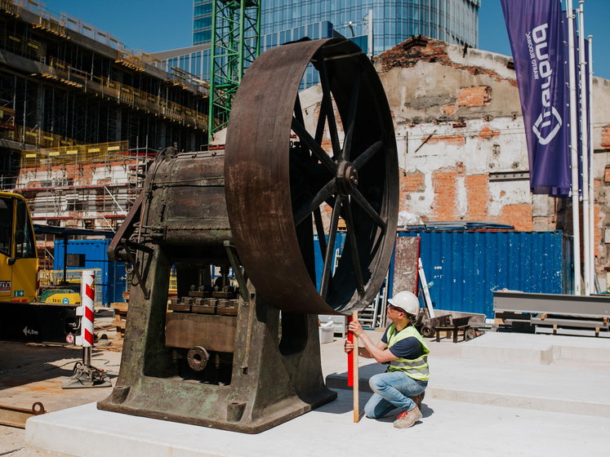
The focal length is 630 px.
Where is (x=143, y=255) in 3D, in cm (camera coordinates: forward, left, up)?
(527, 134, -23)

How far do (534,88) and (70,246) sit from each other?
17866mm

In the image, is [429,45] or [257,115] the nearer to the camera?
[257,115]

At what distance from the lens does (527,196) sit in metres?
21.5

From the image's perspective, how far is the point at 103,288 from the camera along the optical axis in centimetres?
2189

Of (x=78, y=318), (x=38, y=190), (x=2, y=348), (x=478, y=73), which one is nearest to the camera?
(x=78, y=318)

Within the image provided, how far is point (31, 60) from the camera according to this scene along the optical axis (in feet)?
125

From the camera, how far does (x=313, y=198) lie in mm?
4500

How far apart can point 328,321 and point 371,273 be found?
7.70 meters

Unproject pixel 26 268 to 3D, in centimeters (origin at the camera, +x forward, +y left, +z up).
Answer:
(957, 419, -61)

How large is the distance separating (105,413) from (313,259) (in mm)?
2081

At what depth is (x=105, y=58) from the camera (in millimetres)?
45152

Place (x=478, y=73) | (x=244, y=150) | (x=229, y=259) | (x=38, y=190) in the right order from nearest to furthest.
(x=244, y=150) < (x=229, y=259) < (x=478, y=73) < (x=38, y=190)

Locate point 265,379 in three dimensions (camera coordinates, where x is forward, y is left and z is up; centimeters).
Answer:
(466, 29, -111)

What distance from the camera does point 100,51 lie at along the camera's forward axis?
4359 centimetres

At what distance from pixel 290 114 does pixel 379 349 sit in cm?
187

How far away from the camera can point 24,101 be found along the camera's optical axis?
3877cm

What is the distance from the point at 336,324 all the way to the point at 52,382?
6.90m

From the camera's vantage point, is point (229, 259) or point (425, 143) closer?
point (229, 259)

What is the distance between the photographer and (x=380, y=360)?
15.2 ft

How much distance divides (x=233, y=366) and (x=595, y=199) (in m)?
19.5

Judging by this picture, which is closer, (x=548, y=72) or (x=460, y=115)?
(x=548, y=72)

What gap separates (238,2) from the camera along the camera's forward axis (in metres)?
44.3
